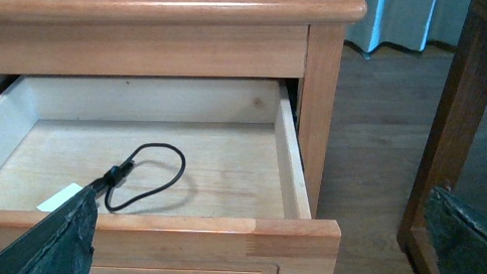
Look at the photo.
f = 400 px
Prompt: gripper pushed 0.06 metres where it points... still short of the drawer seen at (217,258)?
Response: Yes

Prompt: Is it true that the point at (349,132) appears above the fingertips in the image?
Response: Yes

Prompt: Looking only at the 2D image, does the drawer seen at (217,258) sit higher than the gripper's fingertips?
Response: No

